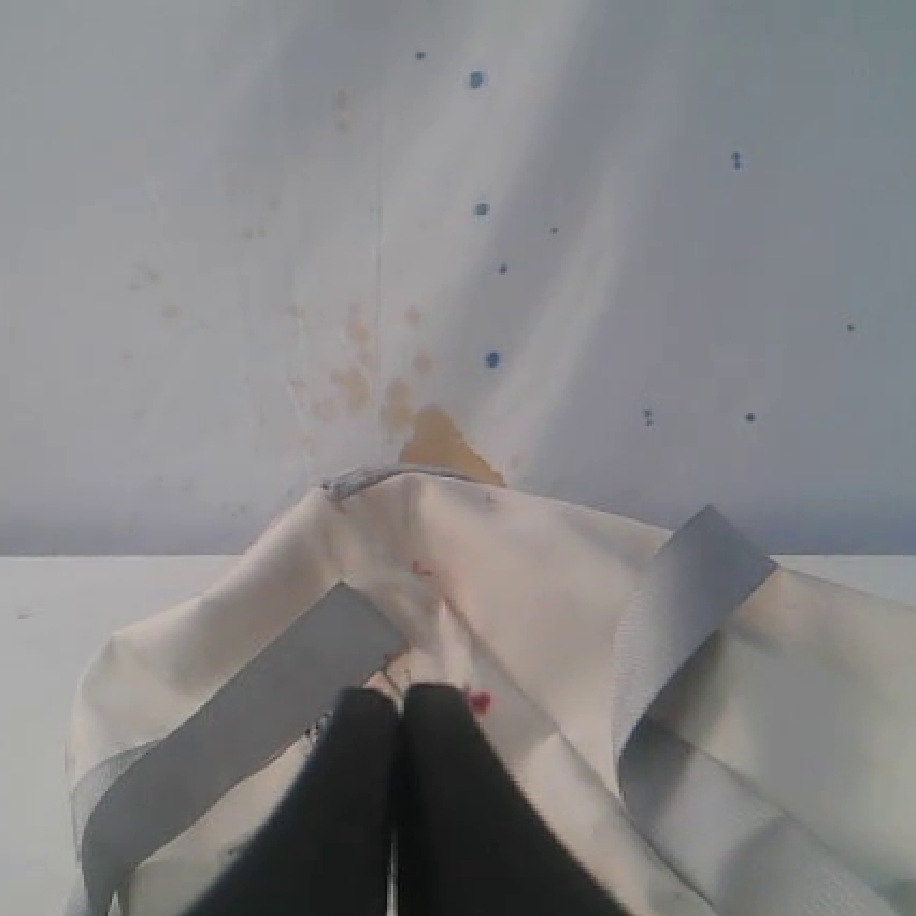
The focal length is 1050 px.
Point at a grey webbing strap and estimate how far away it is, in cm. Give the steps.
Position in the image: (340, 639)
Endpoints: (82, 878), (369, 603)
Apparent span = √((369 − 82)² + (878 − 603)²) = 397 px
Physical span ≈ 15.7 cm
Distance from the camera = focal length × physical span ÷ apparent span = 1050 × 15.7 ÷ 397 = 41.5 cm
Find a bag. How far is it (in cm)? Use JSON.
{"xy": [833, 811], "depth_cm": 36.5}
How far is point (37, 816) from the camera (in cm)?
49.5
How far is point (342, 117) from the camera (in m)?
0.714
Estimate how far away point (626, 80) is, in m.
0.695
